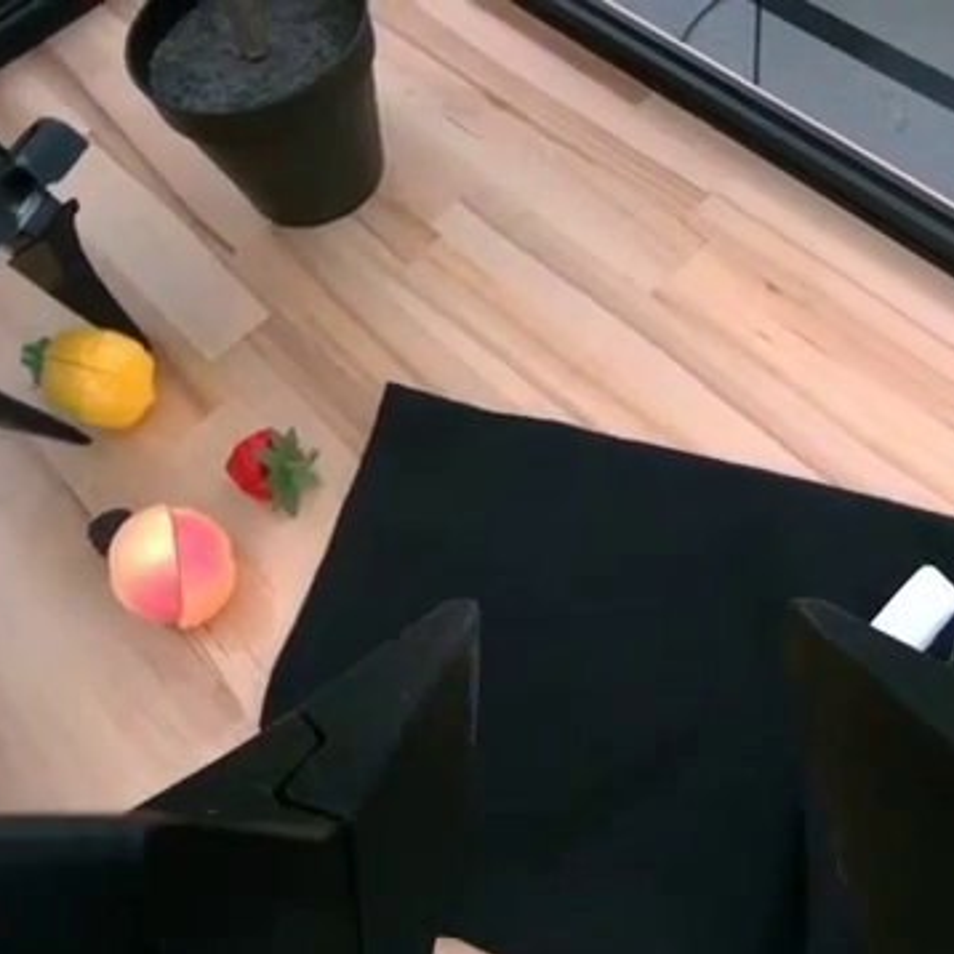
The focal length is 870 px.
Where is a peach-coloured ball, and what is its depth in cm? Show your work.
Location: (171, 547)
Edges: (171, 507), (171, 624)
Size in pixels = 624 − 507 = 117 px
Physical size ≈ 5.0 cm
Depth = focal length × physical size / size in pixels = 870 × 5.0 / 117 = 37.2 cm
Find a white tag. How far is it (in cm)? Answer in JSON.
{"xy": [918, 614], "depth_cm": 36.1}
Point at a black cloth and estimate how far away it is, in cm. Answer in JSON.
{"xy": [632, 550], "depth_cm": 38.8}
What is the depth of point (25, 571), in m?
0.415
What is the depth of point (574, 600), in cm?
38.0
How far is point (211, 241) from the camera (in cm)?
49.4
